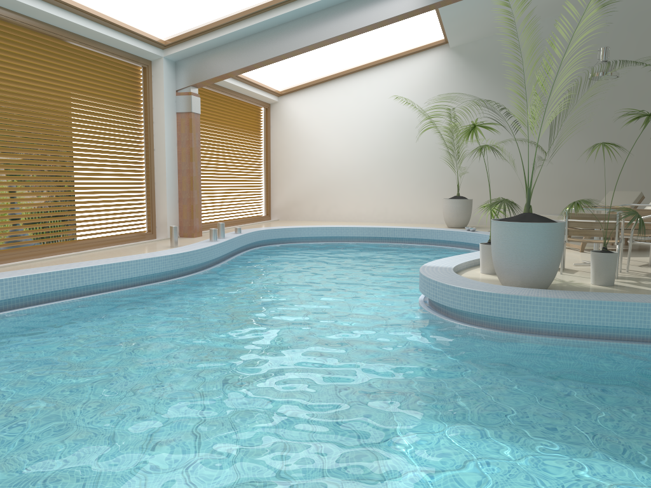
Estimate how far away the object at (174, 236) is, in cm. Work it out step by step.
Endpoints: (174, 225), (174, 247)
Actual size ≈ 33.0 cm
Apparent size = 247 - 225 = 22 px
Focal length ≈ 560 px
Distance from the camera = focal length · actual size / apparent size = 560 · 33.0 / 22 = 840.0 cm
